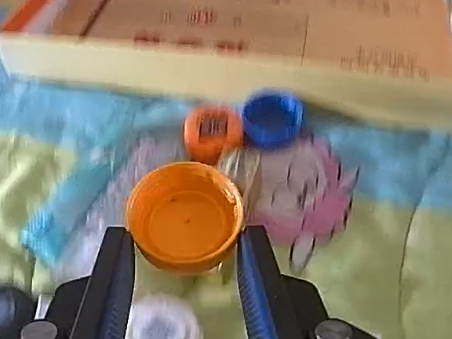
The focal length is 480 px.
Farther one, the shallow orange-rimmed cardboard box or the small orange lid at column 213, row 131?
Answer: The shallow orange-rimmed cardboard box.
Farther one, the white lid at column 162, row 335 or the blue lid at column 271, row 119?
Answer: The blue lid.
teleop here, will the blue lid at column 271, row 119 fit between the pads at 0.068 metres open? Reply YES or NO.
Answer: YES.
